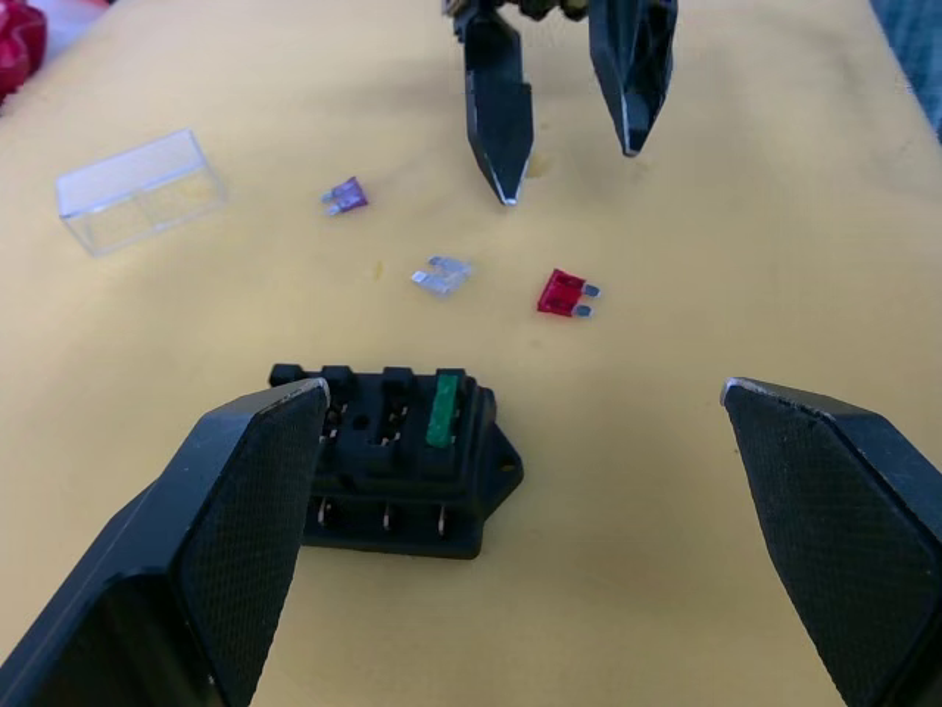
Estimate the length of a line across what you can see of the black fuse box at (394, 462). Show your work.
Real size: about 4.8 cm
Edges: (392, 551), (397, 369)
Apparent size = sqrt((397 - 392)^2 + (551 - 369)^2) = 182 px
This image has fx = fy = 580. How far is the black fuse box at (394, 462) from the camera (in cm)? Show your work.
Depth = focal length * real size / apparent size = 580 * 4.8 / 182 = 15.3 cm
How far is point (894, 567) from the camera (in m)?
0.063
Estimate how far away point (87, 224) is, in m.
0.251
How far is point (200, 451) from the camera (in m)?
0.069
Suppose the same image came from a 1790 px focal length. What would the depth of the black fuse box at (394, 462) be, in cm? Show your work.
Depth = focal length * real size / apparent size = 1790 * 4.8 / 182 = 47.2 cm
